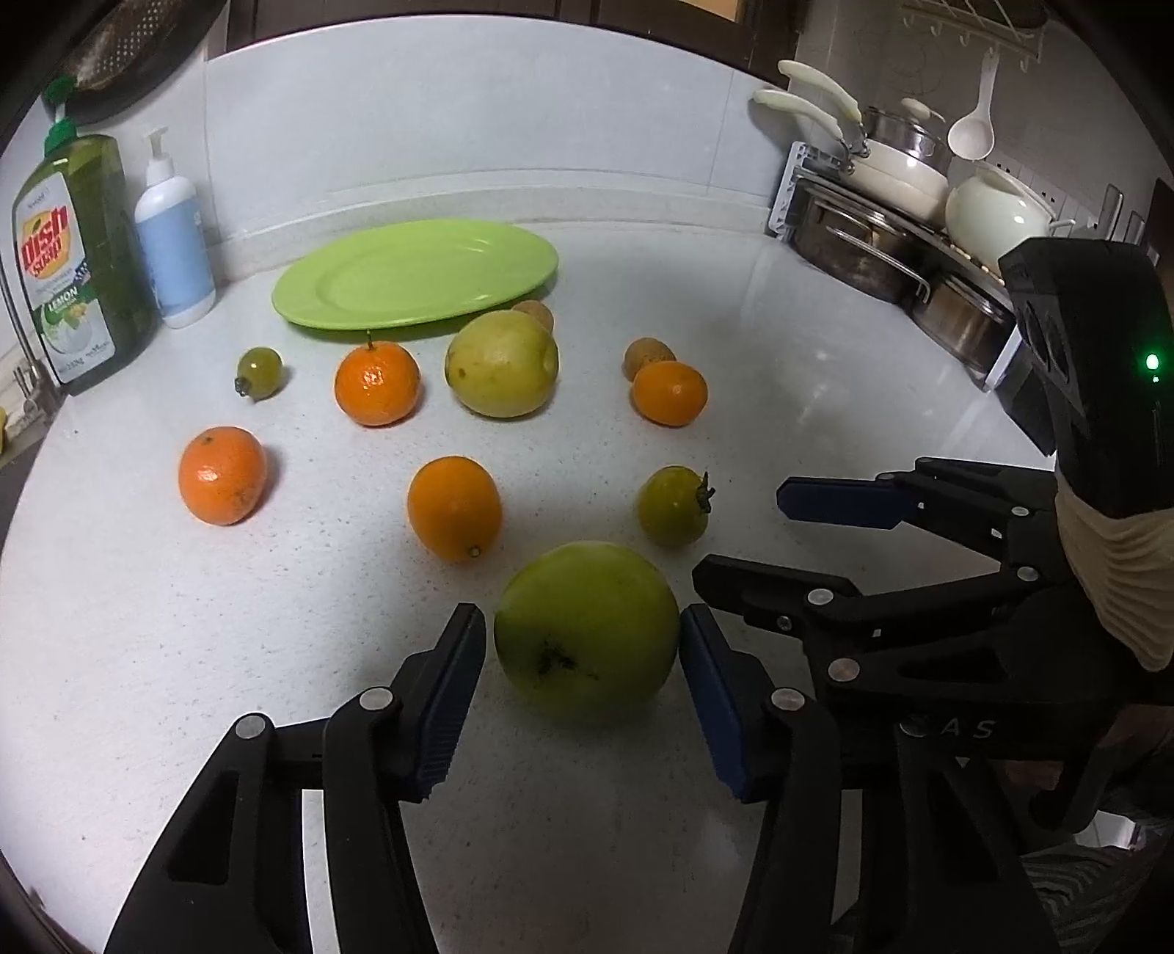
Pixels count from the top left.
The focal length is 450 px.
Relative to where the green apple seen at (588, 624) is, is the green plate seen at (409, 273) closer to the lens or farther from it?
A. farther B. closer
A. farther
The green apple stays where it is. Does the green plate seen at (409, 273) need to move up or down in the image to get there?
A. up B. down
B. down
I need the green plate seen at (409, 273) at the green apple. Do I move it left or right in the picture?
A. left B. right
B. right
